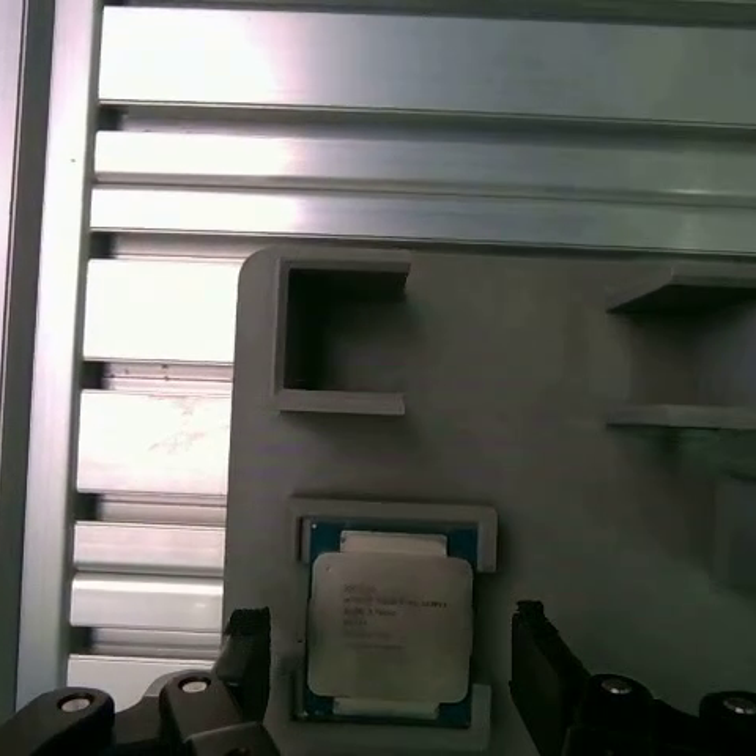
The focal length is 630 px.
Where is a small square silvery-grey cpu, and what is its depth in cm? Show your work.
Location: (389, 630)
Edge pixels: (310, 623), (472, 630)
Size in pixels = sqrt((472 - 310)^2 + (630 - 623)^2) = 162 px
Physical size ≈ 4.3 cm
Distance from the camera = focal length * physical size / size in pixels = 630 * 4.3 / 162 = 16.7 cm
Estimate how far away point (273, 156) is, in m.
0.193
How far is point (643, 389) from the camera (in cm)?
18.2
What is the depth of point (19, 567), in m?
0.189
